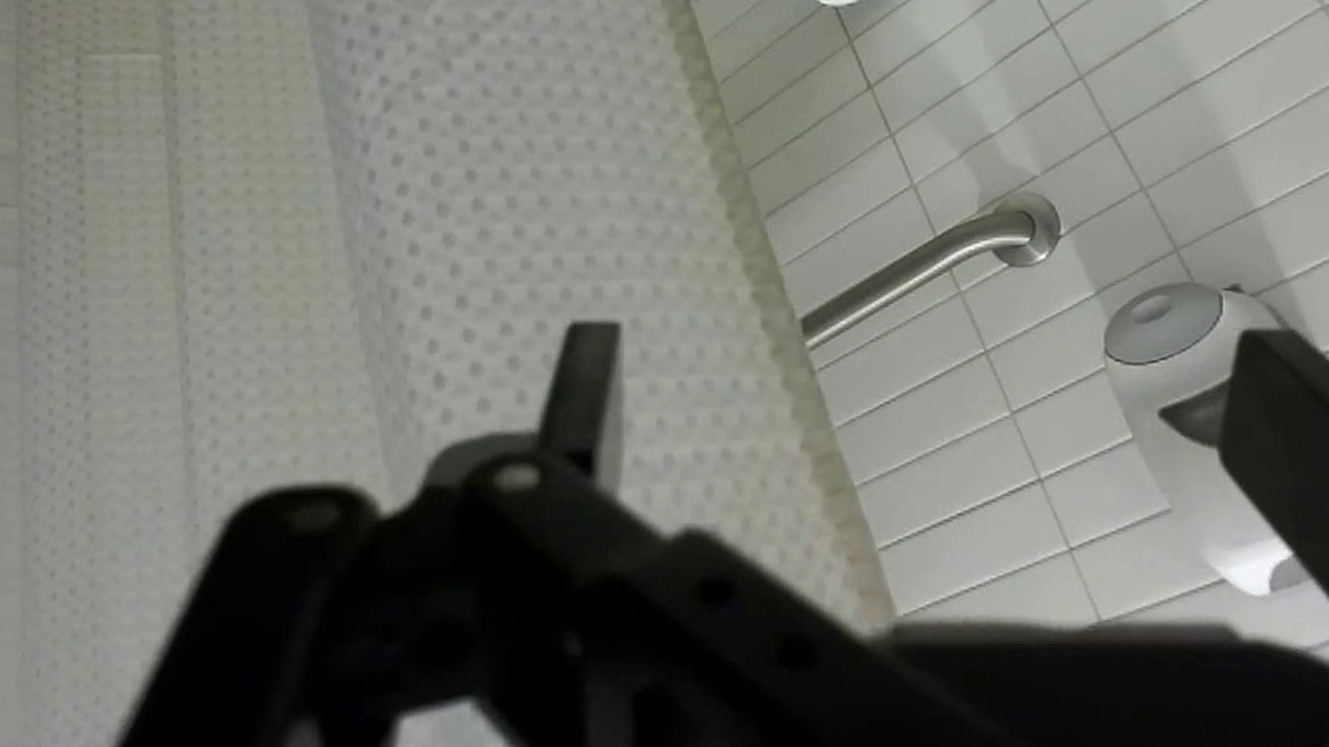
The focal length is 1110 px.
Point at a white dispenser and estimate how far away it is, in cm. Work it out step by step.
Position in the image: (1192, 442)
Opposite edges: (1190, 282), (1214, 570)
Apparent size = sqrt((1214 - 1190)^2 + (570 - 282)^2) = 289 px
Actual size: about 25.3 cm
Depth = focal length * actual size / apparent size = 1110 * 25.3 / 289 = 97.2 cm
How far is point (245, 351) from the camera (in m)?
0.42
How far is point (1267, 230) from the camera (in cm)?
108.8
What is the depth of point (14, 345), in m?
0.57
